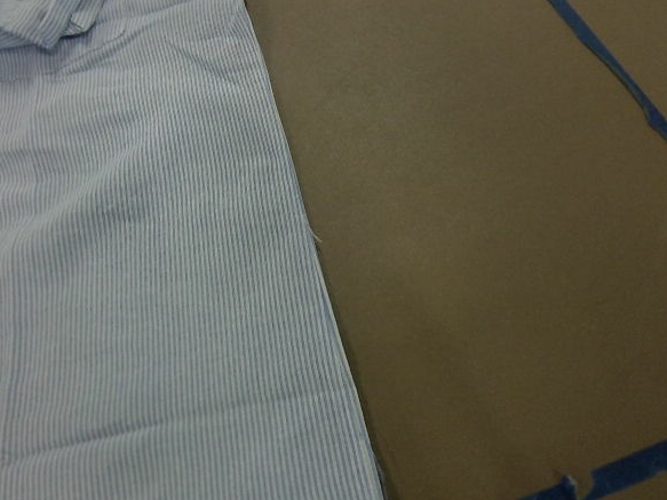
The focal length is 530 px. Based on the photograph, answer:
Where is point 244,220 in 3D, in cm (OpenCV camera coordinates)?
(-4.6, -1.5, 27.4)

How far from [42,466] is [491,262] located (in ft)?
0.727

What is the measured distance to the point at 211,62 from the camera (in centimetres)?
32.7

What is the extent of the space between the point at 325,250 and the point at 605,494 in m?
0.157

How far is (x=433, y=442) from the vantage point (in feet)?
0.723

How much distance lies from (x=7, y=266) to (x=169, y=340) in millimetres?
102

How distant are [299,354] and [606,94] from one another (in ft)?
0.705

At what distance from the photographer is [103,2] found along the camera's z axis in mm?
363

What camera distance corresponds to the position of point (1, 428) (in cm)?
23.9

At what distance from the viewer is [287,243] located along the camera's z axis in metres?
0.267

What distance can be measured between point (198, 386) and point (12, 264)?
0.409 feet

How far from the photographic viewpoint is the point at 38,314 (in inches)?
10.41

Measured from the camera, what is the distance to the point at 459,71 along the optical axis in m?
0.304

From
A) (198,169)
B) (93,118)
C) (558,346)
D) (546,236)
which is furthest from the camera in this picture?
(93,118)

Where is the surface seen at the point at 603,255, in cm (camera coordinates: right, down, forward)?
(12.6, 0.3, 24.7)

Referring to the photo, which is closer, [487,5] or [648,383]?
[648,383]

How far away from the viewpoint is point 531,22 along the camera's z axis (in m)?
0.314

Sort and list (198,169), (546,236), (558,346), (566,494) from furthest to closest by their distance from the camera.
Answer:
(198,169) → (546,236) → (558,346) → (566,494)

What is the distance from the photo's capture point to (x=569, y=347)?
0.231 metres

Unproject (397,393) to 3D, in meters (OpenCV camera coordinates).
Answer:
(0.028, 0.062, 0.231)

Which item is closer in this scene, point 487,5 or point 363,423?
point 363,423

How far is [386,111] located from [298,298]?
120 millimetres
